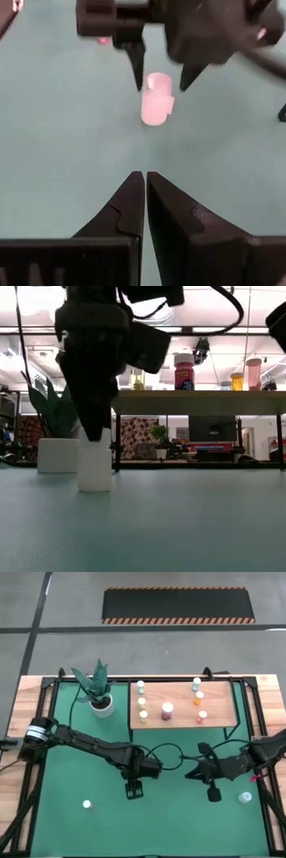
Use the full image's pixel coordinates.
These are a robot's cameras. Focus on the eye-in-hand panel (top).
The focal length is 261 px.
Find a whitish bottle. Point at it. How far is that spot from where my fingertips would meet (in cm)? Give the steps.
Where the fingertips would meet: pixel (150, 186), depth ≈ 10.9 cm
Whitish bottle: pixel (156, 101), depth ≈ 29.0 cm
Forward = object depth − fingertip depth = 29.0 − 10.9 = 18.1 cm
Right of the fingertips ≈ 2.5 cm
Down from the fingertips ≈ -6.4 cm
Total distance = √(forward² + right² + down²) = √(18.1² + 2.5² + (-6.4)²) = 19.4 cm
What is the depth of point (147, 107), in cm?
30.0
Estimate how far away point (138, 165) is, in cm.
29.1
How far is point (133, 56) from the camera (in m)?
0.239
